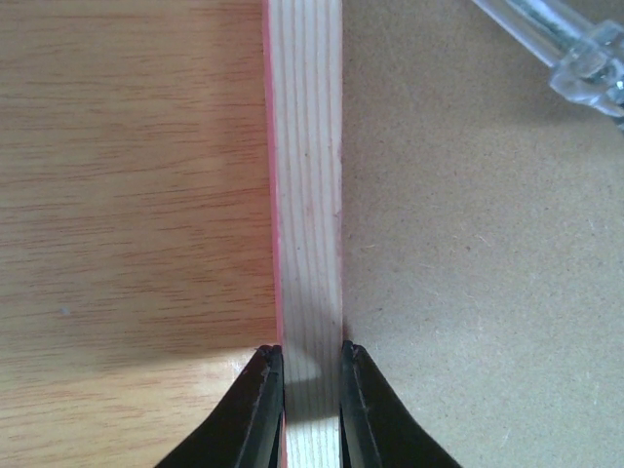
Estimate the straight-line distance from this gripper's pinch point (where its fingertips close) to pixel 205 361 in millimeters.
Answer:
32

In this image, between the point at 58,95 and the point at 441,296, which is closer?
the point at 58,95

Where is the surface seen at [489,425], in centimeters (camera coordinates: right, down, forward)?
(6.0, 6.4, 12.5)

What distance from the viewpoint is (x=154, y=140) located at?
9.0cm

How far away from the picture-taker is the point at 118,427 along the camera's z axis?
10.6 cm

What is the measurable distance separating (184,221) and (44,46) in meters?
0.048

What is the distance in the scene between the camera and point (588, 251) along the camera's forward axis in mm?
113

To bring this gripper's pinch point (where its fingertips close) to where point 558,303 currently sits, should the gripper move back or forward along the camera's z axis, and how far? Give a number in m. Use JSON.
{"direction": "forward", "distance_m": 0.021}

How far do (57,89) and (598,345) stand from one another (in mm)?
171

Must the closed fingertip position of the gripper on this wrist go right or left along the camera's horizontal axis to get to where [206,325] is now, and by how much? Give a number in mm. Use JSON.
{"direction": "left", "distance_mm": 29}

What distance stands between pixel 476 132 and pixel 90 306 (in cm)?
10.8

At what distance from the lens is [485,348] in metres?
0.115

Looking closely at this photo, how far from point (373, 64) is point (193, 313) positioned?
0.078 m

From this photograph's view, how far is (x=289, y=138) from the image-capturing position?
77mm

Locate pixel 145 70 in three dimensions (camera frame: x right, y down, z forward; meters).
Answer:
(-0.037, -0.037, 0.087)

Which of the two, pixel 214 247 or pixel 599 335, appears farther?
pixel 599 335

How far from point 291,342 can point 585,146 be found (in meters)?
0.093

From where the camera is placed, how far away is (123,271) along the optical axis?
9.6cm

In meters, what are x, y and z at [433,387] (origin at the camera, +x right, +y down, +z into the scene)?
(0.038, 0.048, 0.116)

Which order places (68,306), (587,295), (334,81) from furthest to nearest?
(587,295) → (68,306) → (334,81)

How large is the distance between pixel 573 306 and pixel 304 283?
0.091 meters

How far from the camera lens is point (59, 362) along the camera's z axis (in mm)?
99

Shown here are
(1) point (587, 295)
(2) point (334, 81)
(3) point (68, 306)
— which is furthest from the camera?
(1) point (587, 295)

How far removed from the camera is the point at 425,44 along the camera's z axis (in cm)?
9.0

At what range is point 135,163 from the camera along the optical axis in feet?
0.298

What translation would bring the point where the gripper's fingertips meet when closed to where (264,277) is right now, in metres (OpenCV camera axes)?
(-0.013, -0.021, 0.008)
